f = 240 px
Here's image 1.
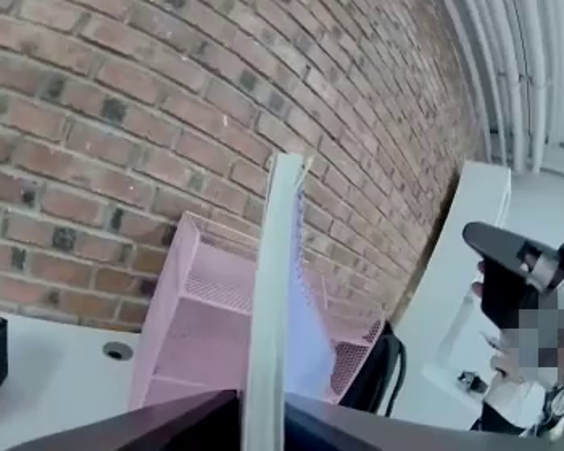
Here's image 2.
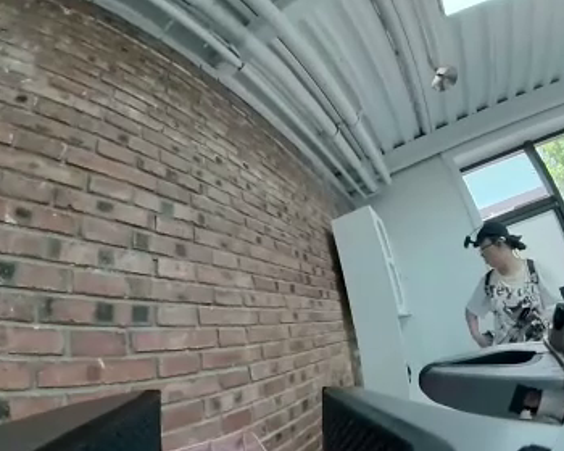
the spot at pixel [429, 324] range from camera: 1.910 m
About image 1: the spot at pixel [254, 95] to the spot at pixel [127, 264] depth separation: 0.091 m
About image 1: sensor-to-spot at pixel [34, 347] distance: 0.237 m
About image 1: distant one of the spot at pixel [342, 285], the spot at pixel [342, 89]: The spot at pixel [342, 285]
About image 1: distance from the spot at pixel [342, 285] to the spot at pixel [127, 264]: 0.704 m
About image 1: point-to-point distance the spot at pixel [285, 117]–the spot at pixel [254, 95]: 0.090 m
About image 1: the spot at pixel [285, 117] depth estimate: 0.544 m
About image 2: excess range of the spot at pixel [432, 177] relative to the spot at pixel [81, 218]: 1.970 m
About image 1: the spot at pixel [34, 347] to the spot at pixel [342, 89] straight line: 0.876 m
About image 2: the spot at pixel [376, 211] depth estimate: 2.558 m
